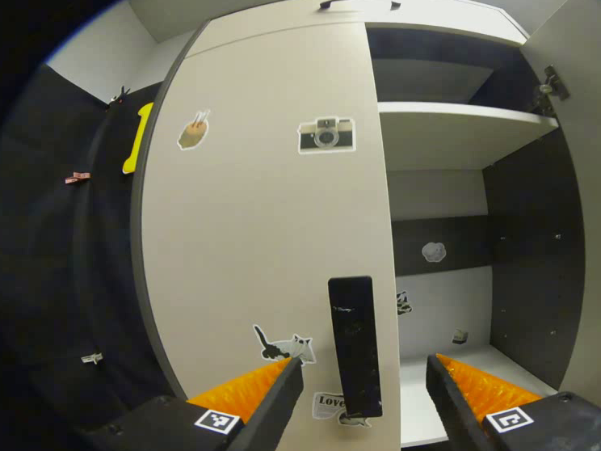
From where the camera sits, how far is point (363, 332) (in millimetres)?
161

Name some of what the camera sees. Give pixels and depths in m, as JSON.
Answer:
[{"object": "shelves", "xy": [460, 117], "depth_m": 0.231}]

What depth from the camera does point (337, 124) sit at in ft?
0.70

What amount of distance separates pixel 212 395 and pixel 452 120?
1.154ft

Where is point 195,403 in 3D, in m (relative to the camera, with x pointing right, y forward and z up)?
(-0.054, 0.082, -0.086)

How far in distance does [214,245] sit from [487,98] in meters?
0.52

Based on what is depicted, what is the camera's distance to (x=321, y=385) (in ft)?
0.65

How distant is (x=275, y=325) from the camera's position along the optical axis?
211 mm

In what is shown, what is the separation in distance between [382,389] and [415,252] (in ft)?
1.10

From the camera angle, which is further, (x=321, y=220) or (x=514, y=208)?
(x=514, y=208)

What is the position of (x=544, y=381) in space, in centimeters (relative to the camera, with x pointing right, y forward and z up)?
(36.9, 19.3, -29.0)

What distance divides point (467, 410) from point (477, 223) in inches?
19.06

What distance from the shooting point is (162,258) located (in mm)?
242

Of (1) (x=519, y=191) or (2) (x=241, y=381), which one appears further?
(1) (x=519, y=191)

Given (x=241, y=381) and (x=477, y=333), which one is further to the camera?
(x=477, y=333)

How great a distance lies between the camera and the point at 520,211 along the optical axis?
1.014 feet

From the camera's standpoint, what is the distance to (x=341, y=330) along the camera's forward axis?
0.539ft

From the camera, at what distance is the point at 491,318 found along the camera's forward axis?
411mm
